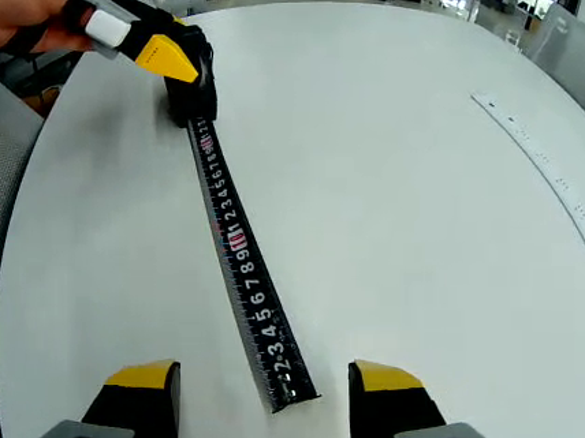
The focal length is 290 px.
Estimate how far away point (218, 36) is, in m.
0.39
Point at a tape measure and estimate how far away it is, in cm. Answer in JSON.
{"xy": [267, 336], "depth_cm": 14.2}
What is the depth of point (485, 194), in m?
0.20
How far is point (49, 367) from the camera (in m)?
0.15
